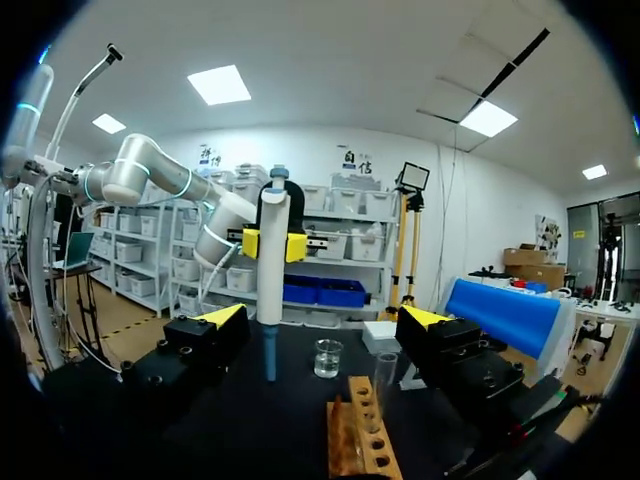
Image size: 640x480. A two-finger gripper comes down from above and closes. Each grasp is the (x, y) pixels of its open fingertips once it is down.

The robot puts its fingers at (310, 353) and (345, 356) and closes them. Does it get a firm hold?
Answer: Yes

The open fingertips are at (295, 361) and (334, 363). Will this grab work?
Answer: No

